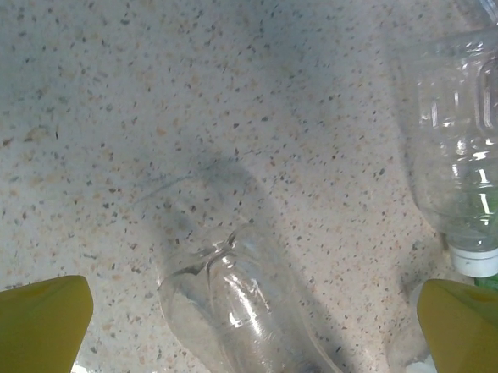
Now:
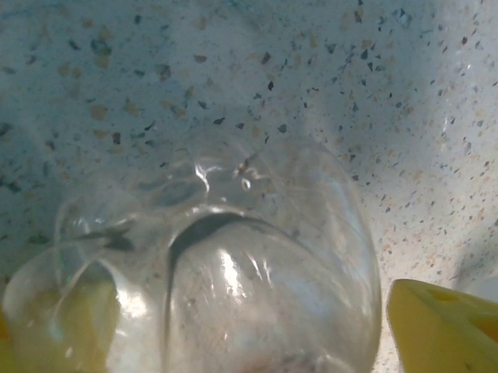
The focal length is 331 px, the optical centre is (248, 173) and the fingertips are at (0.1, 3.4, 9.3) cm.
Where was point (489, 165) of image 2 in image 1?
[385, 213]
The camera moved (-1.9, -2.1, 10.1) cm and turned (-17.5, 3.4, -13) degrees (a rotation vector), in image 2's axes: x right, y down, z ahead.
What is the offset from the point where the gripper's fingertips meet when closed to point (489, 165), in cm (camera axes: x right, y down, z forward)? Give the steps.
Match in image 1: (385, 213)
Lens distortion: small
Corrected for the turn = (385, 213) rotated by (17.5, -3.4, 13) degrees = (361, 139)
Disparity in x = 361 − 489 = -128 px
Pixels from centre = 361 − 248 = 113 px
Depth = (focal length × move right − pixels from centre × move ahead) / disparity = (331 × (-1.9) − 113 × 10.1) / (-128) = (-628.9 − 1141.3) / (-128) = -1770.2 / (-128) = 13.8 cm
Right of the camera ≈ 10.2 cm
Down from the camera ≈ -0.4 cm
From the fingertips = (right, down, depth) − fingertips = (10.2, -0.4, 13.8) − (0.1, 3.4, 9.3) = (10.1, -3.8, 4.5) cm
Would closing now pinch that exact spot? no
